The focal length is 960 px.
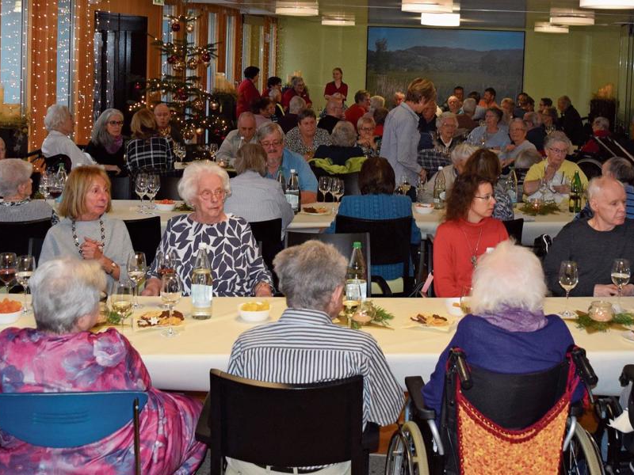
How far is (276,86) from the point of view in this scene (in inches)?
631

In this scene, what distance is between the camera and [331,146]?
9140 mm

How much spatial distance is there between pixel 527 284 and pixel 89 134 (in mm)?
10993

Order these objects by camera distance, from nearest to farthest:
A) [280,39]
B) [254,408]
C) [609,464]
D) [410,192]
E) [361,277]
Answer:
[254,408], [609,464], [361,277], [410,192], [280,39]

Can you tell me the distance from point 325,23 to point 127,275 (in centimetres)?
1540

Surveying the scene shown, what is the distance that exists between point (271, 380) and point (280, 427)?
18 cm

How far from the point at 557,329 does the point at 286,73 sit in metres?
20.7

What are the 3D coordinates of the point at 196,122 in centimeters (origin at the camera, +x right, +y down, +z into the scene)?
(-156, -149, 1241)

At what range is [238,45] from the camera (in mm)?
19515

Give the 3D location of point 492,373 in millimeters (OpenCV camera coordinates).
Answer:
(521, 403, 2847)

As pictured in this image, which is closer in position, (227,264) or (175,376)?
(175,376)

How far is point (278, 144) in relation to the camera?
7464mm

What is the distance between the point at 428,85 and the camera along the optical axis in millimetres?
8616

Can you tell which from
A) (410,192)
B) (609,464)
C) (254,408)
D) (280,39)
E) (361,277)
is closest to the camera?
(254,408)

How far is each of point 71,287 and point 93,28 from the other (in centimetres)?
1111

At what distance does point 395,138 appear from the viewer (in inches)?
337

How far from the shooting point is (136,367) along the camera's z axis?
9.38ft

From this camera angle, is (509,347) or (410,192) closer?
(509,347)

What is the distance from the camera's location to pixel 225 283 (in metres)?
4.69

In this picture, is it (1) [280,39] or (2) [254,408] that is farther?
(1) [280,39]

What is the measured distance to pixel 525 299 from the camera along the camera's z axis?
9.77 ft

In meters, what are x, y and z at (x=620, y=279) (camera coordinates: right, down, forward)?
(1.31, 0.18, 4.12)

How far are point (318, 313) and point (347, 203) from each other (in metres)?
2.93
